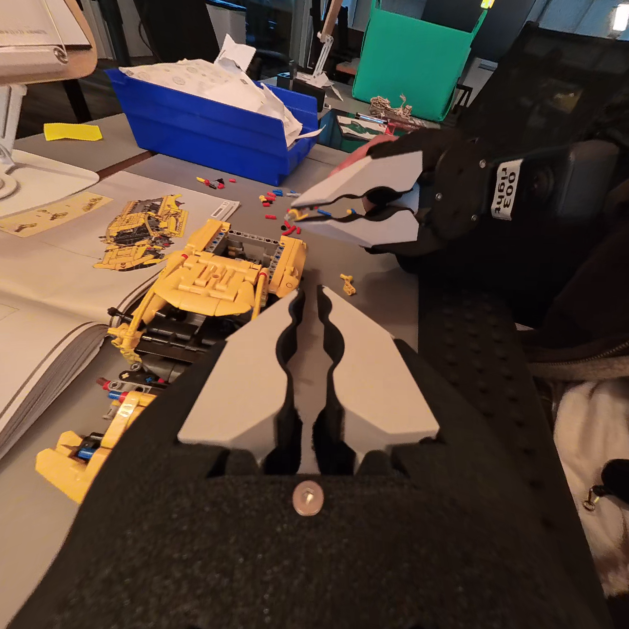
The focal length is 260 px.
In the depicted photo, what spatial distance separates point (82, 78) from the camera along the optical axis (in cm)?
266.6

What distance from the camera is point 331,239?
1.262 ft

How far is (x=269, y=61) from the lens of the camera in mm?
1202

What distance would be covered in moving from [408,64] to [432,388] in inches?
54.06

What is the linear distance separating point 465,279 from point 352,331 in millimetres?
303

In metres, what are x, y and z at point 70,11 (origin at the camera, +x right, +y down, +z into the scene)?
(-0.270, -0.336, 0.293)

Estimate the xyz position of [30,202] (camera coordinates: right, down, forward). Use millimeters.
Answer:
(-341, -134, 318)

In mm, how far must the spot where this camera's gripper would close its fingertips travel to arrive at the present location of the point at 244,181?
393

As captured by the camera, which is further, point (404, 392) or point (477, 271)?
point (477, 271)

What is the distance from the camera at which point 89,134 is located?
471 mm

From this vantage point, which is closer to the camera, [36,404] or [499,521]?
[499,521]

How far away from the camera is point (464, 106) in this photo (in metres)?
4.656

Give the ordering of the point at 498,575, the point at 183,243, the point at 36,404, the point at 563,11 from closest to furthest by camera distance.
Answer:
the point at 498,575 → the point at 36,404 → the point at 183,243 → the point at 563,11

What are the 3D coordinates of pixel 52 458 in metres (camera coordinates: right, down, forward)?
(-0.138, 0.076, 0.139)

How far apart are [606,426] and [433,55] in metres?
1.286

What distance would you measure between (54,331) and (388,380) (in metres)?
0.237

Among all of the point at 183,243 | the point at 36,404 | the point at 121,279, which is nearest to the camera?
the point at 36,404

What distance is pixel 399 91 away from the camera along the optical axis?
105.5 cm

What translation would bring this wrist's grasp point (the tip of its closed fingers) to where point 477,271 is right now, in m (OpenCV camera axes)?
(0.204, -0.039, 0.178)

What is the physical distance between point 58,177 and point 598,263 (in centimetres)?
66.0

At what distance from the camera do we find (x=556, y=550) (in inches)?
6.14

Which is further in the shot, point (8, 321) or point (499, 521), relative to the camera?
point (8, 321)

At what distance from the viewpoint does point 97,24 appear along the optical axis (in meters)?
3.171

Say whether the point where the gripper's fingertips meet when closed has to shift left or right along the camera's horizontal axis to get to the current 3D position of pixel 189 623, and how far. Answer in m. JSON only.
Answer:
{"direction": "left", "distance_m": 0.017}

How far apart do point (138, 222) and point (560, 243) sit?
48.9 centimetres

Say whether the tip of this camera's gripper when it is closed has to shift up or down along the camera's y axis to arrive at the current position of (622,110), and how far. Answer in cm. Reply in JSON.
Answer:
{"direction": "up", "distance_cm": 58.5}

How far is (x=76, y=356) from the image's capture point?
0.637 ft
